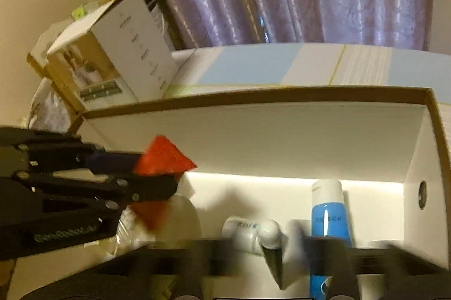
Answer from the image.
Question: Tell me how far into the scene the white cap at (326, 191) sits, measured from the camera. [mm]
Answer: 220

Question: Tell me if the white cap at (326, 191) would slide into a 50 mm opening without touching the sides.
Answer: yes

